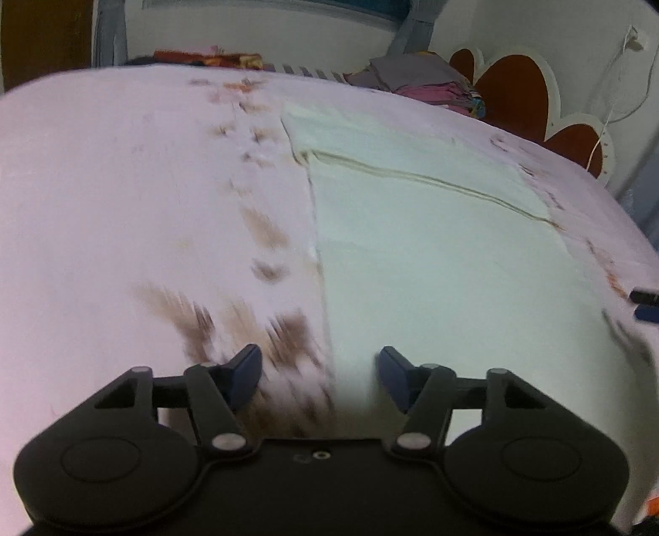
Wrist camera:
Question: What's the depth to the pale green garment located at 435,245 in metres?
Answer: It's 0.278 meters away.

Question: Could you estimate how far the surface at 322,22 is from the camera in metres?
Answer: 1.553 meters.

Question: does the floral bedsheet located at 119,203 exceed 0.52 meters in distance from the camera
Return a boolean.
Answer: False

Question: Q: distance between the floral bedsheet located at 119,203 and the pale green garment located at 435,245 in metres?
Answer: Looks like 0.283 meters.

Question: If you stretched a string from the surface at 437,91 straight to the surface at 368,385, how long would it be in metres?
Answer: Somewhere around 1.657 meters.

